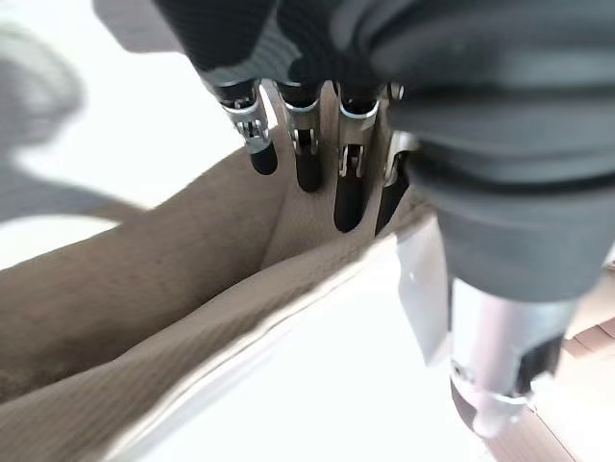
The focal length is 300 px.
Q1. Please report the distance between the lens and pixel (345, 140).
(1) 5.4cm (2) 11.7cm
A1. 2

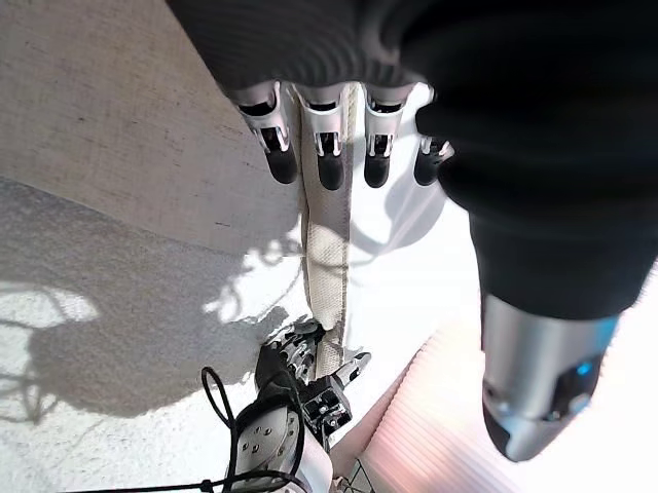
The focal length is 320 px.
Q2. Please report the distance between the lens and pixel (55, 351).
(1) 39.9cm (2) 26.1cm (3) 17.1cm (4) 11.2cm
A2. 2

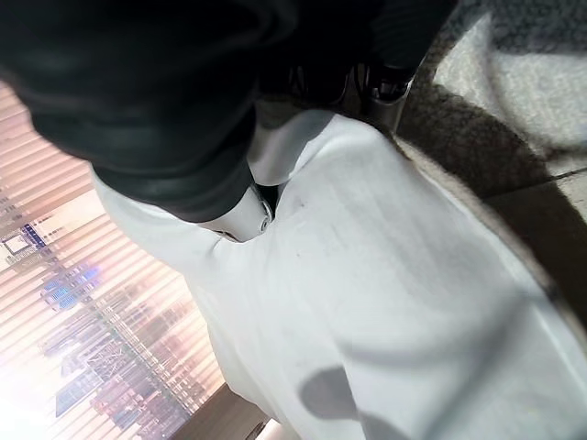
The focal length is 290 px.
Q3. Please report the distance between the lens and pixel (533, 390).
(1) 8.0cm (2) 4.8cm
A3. 1

